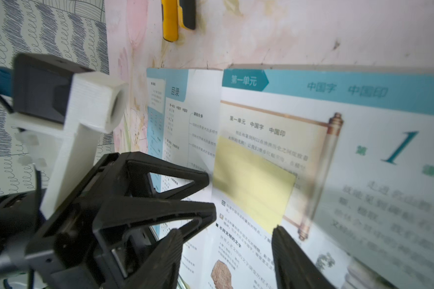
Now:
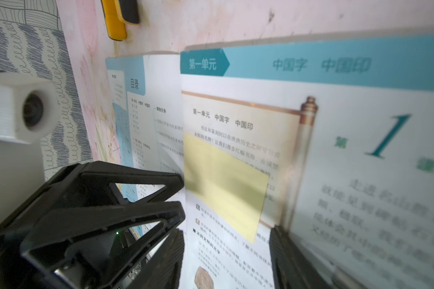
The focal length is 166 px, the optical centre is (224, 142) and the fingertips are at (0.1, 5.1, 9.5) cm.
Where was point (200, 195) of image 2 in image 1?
[227, 191]
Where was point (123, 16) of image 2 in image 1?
[184, 22]
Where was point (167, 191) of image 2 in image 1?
[195, 186]
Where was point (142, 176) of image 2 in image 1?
[177, 170]
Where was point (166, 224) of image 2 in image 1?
[201, 223]
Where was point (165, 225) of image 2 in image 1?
[200, 223]
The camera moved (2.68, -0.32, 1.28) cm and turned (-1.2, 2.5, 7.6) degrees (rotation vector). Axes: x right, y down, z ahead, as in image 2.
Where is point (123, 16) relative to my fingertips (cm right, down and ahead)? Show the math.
Match in image 1: (184, 22)
Lens distortion: small
Corrected for the turn = (184, 22) rotated by (1.2, -2.5, -7.6) degrees = (159, 22)
Disparity in x = 159 - 123 = 36 px
Pixels from centre = 159 - 224 = -65 px
Depth = (focal length * move right - pixels from centre * move ahead) / disparity = (166 * 2.68 - (-65) * 1.28) / 36 = (444.88 - (-83.2)) / 36 = 528.08 / 36 = 14.7 cm
Right of the camera ~ -9.0 cm
Down from the camera ~ -10.5 cm
From the fingertips = (right, down, depth) - fingertips = (-9.0, -10.5, 14.7) - (0.1, 5.1, 9.5) = (-9.1, -15.6, 5.2) cm
Would the fingertips close on that exact spot? no
